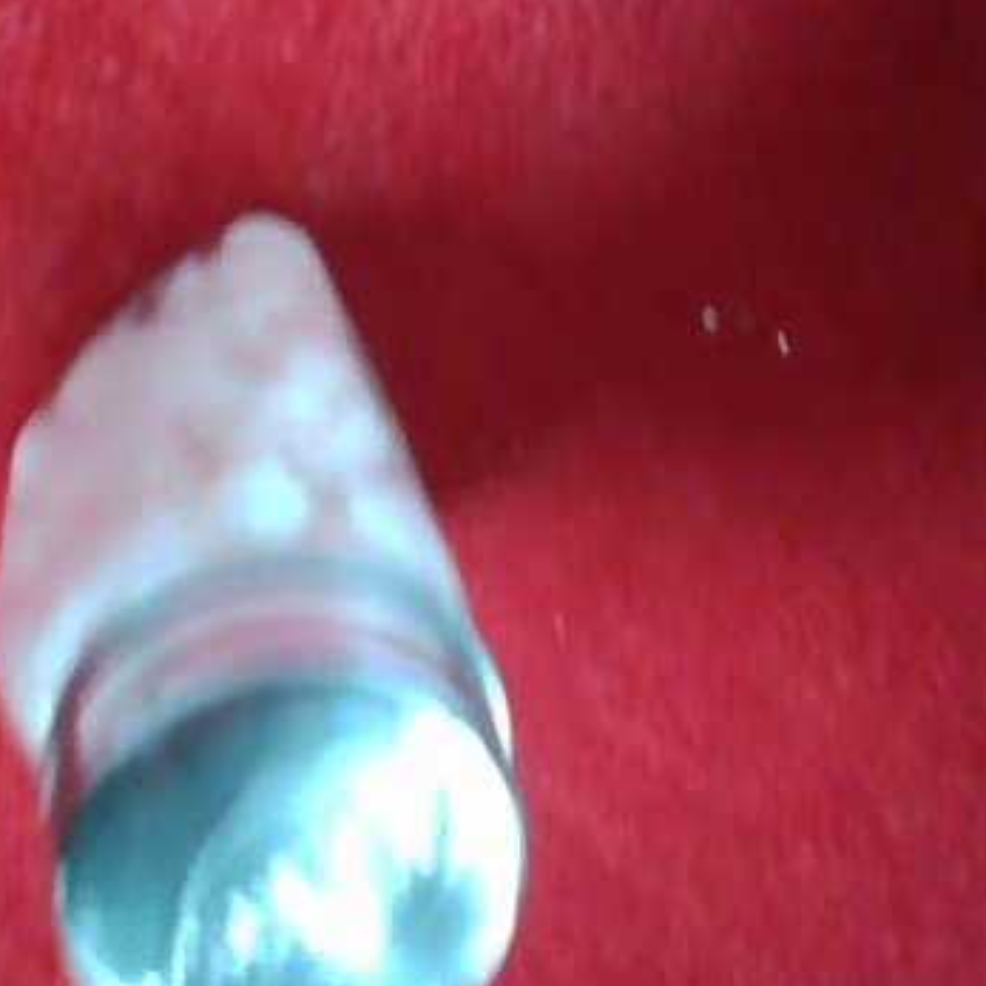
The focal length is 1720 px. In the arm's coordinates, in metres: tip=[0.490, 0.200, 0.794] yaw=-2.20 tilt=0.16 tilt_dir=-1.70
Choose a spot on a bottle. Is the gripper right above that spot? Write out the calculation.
Bottle: pixel (254, 637)
Spot straight below the gripper: (387, 810)
Gap right in the image ≈ -0.009 m
Gap up in the image ≈ 0.014 m
Image right, in the arm's axes = (cos(yaw), sin(yaw)) = (cos(-2.20), sin(-2.20)) = (-0.589, -0.808)
Image up, in the arm's axes = (-sin(yaw), cos(yaw)) = (0.808, -0.589)
Move = gap right × image right + gap up × image up = -0.009 × (-0.589, -0.808) + 0.014 × (0.808, -0.589) = (0.017, -0.001) m
New position = tip + move = (0.490, 0.200) + (0.017, -0.001) = (0.507, 0.199) m
Length of the move = √(0.017² + (-0.001)²) = 0.017 m
Lined up (within 0.02 m)? 0.017 < 0.02, so yes
